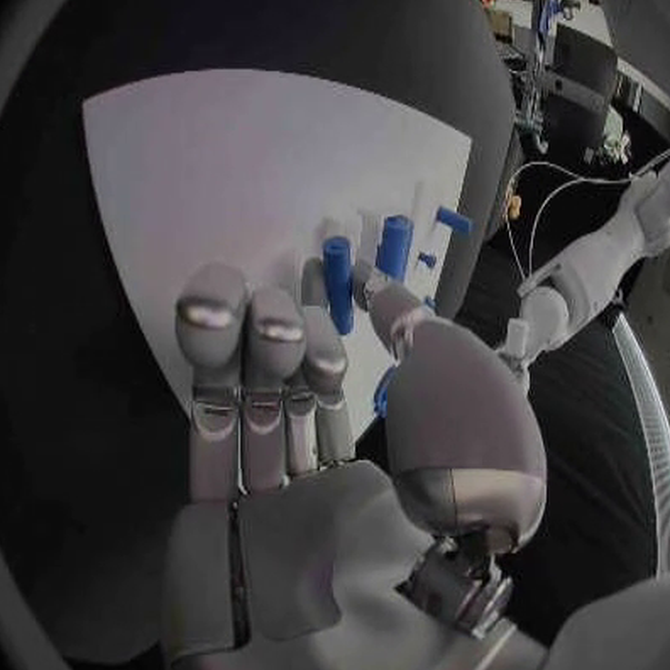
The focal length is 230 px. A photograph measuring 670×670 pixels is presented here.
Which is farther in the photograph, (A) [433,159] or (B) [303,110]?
(A) [433,159]

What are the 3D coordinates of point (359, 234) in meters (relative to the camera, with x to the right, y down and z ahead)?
(0.018, -0.061, 0.164)

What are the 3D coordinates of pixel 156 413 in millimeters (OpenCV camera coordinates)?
(-101, 35, 103)

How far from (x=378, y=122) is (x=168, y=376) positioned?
0.18m

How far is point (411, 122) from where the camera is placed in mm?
150

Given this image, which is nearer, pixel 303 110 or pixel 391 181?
pixel 303 110

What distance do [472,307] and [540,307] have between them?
1.36m

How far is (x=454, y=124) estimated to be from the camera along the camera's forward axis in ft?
0.66

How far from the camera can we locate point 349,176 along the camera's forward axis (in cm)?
13.3

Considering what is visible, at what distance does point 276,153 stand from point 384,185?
0.10 meters

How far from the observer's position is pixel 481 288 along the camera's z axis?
5.305 feet

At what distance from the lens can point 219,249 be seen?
9.7cm

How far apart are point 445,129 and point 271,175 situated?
20.7 centimetres

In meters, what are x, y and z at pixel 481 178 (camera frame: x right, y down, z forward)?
(0.281, -0.246, 0.345)

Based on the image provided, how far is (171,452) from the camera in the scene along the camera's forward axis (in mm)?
119

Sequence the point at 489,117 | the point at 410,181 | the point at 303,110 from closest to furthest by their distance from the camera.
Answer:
1. the point at 303,110
2. the point at 410,181
3. the point at 489,117

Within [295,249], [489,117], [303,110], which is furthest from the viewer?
[489,117]

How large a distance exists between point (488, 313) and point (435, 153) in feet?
5.21

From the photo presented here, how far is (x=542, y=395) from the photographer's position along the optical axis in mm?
948

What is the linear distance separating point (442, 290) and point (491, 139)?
27.2cm

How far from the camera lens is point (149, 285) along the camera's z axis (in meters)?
0.08

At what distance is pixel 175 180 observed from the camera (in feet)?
0.23
